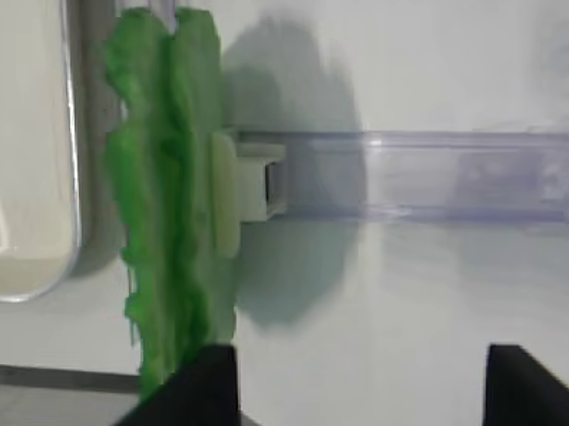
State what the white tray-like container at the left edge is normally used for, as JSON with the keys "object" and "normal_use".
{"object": "white tray-like container", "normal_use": "holding or carrying items"}
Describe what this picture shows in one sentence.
A wavy green object that looks like a toy lettuce leaf stands upright against a small pale piece at the end of a clear plastic strip, on a white surface beside a white tray, with two dark gripper fingertips at the bottom edge.
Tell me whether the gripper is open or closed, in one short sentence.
The gripper is open.
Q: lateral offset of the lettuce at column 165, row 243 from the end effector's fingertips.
0.048 m left, more or less.
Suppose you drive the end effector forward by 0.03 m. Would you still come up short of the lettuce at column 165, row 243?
Yes
